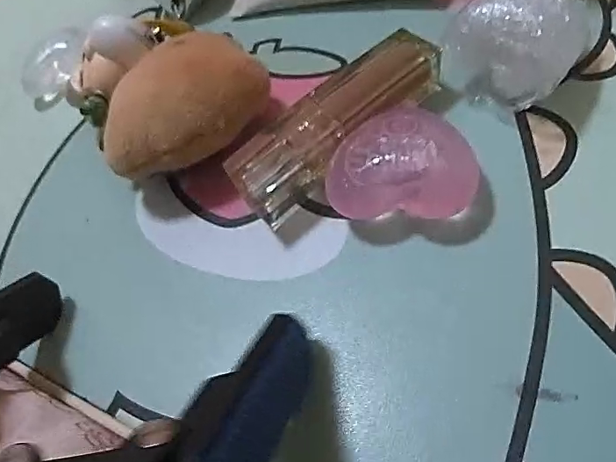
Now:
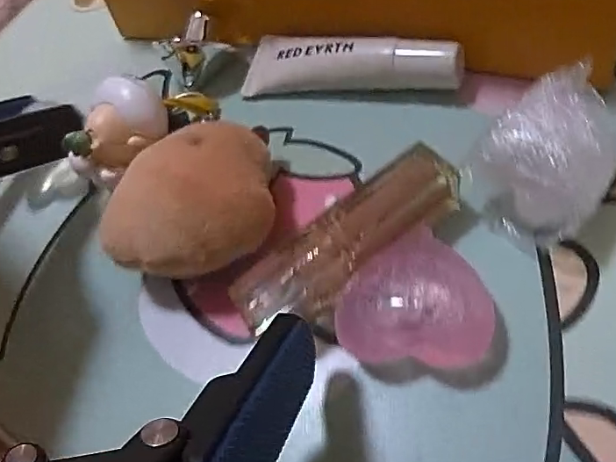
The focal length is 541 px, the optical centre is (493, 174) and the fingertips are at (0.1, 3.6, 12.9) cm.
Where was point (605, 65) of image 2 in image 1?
out of view
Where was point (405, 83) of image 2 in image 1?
out of view
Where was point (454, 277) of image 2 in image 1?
[439, 140]
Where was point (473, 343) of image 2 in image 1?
[460, 200]
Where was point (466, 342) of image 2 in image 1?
[453, 199]
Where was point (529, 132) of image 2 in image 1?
[502, 3]
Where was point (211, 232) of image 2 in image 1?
[201, 124]
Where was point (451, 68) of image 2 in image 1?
out of view
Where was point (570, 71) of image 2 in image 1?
out of view
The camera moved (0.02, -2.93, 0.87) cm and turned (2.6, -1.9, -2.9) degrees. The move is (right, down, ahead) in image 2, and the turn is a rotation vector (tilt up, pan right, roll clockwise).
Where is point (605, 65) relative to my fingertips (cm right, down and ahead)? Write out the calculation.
Same point in image 1: out of view, so can't triangulate
Depth by eye ≈ 18.1 cm
Right of the camera ≈ 3.9 cm
Down from the camera ≈ -3.8 cm
From the fingertips = (right, down, depth) - fingertips = (3.9, -3.8, 18.1) - (0.1, 3.6, 12.9) = (3.8, -7.4, 5.2) cm
If I closed now, would that point be between the fingertips? no
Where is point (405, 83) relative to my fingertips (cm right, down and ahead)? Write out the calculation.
Same point in image 1: out of view, so can't triangulate
Depth by eye ≈ 18.4 cm
Right of the camera = (x - centre x) · depth / focal length = (405 - 493) · 18.4 / 541 = -3.0 cm
Down from the camera = (y - centre y) · depth / focal length = (83 - 174) · 18.4 / 541 = -3.1 cm
From the fingertips = (right, down, depth) - fingertips = (-3.0, -3.1, 18.4) - (0.1, 3.6, 12.9) = (-3.1, -6.7, 5.5) cm
If I closed now, would that point be between the fingertips? no
